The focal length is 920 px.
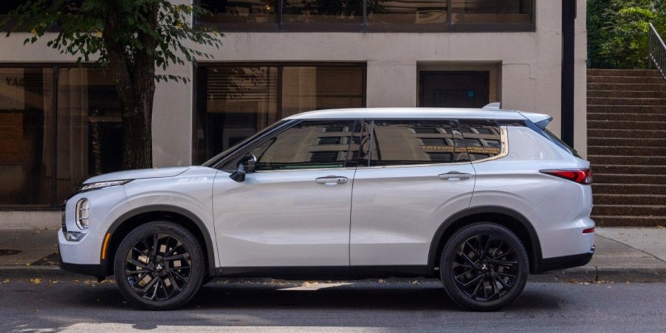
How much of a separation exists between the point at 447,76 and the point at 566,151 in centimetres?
686

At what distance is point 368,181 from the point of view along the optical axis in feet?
26.7

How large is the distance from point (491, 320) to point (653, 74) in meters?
13.4

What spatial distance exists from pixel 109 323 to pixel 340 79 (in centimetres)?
792

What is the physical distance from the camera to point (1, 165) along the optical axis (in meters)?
14.8

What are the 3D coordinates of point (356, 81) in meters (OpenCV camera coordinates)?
(0.39, -1.38, 14.87)

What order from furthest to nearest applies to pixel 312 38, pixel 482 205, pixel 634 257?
pixel 312 38, pixel 634 257, pixel 482 205

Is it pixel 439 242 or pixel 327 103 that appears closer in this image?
pixel 439 242

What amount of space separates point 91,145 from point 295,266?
7716 millimetres

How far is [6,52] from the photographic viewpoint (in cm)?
1463

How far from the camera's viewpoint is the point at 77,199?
27.3 feet

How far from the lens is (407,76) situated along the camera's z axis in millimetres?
14648

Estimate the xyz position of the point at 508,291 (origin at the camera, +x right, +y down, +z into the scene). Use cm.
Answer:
(157, 112, 819)

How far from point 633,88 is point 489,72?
5.47 metres

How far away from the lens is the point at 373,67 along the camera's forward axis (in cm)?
1462

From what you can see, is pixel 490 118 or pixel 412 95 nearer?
pixel 490 118

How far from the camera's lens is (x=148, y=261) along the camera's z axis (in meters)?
8.18

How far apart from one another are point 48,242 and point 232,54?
13.4 ft

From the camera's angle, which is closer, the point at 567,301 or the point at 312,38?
the point at 567,301

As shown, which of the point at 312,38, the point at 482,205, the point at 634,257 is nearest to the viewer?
the point at 482,205

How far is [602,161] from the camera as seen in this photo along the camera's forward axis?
53.2 feet

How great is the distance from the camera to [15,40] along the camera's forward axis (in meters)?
14.6

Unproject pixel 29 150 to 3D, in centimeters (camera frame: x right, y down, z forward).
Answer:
(-491, -26, 1482)
